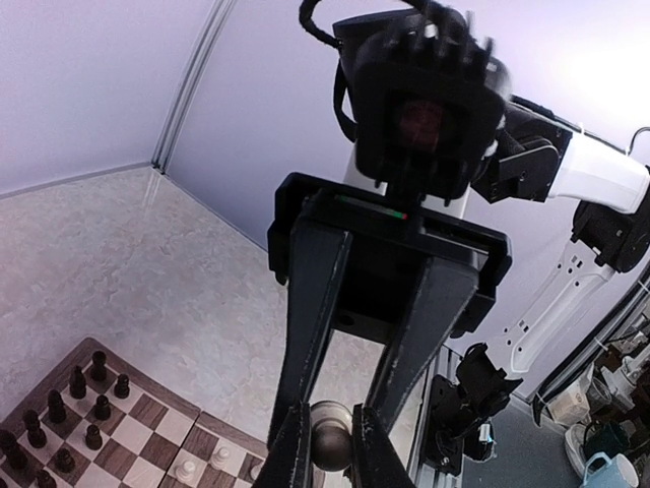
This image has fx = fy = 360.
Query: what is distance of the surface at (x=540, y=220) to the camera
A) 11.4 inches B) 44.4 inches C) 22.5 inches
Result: C
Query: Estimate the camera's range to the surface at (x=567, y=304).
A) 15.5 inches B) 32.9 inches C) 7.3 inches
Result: A
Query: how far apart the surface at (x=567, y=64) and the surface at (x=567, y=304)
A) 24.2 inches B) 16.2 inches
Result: B
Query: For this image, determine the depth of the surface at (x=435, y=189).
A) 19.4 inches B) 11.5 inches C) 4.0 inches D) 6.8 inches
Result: C
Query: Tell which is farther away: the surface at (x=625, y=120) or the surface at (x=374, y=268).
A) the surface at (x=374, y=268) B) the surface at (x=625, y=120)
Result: B
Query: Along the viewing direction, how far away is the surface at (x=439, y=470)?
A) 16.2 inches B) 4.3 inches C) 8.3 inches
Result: A
